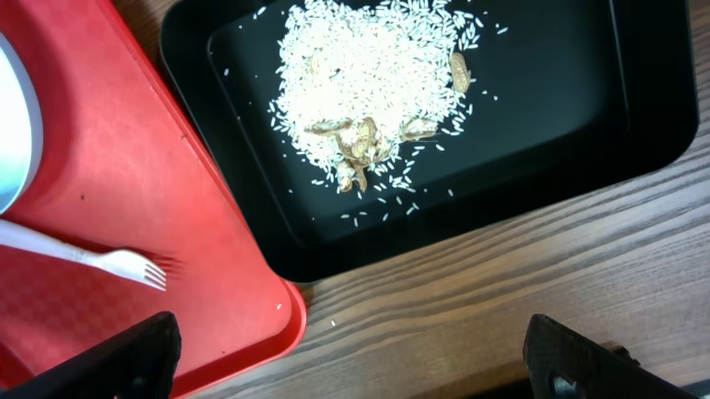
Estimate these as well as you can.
For alignment with the bowl at (20, 116), the direction of travel is left.
The distance separating the white fork from the fingertips is 26.8 centimetres.
Horizontally, the red tray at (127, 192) is offset from the gripper to the left.
In image space, the end effector points at the bowl at (20, 116) after moving up.
Counting only the direction the gripper points, the red tray is ahead of the jaw tips by 17.9 centimetres.
